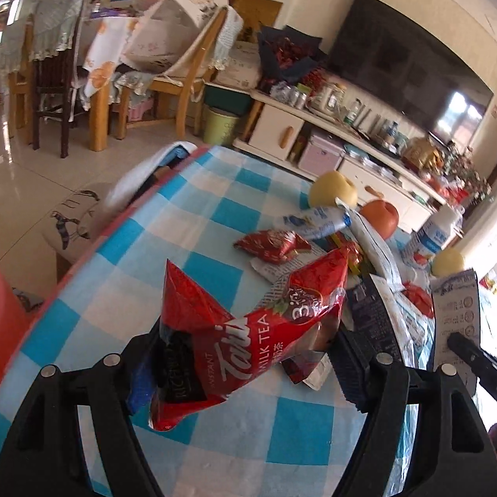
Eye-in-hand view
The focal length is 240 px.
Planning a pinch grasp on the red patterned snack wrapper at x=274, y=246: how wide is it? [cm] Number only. 3.4
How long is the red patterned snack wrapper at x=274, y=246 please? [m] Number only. 0.080
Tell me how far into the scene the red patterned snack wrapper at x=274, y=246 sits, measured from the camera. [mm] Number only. 237
